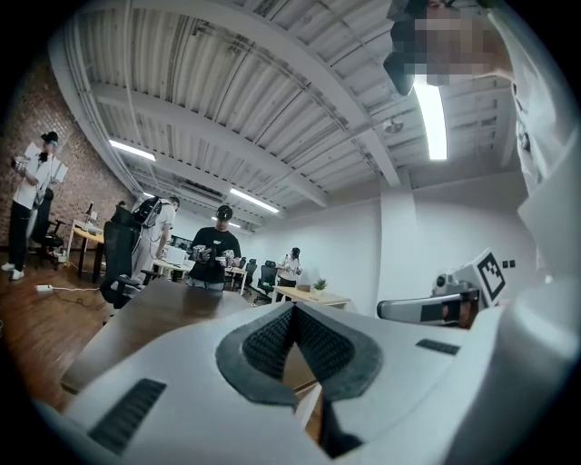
Which of the spot at pixel (x=236, y=280) and the spot at pixel (x=304, y=136) is at the front, depth-wise? Answer: spot at pixel (x=304, y=136)
closest to cam between the spot at pixel (x=241, y=184) and the spot at pixel (x=172, y=262)? Answer: spot at pixel (x=172, y=262)
If I'm looking through this camera, how far away is the spot at pixel (x=211, y=203), in feet? A rough figure will do. Number only. Answer: 13
Between the spot at pixel (x=241, y=184) and the spot at pixel (x=211, y=203), how far is it, in feet? A rough figure will do. Number only. Answer: 5
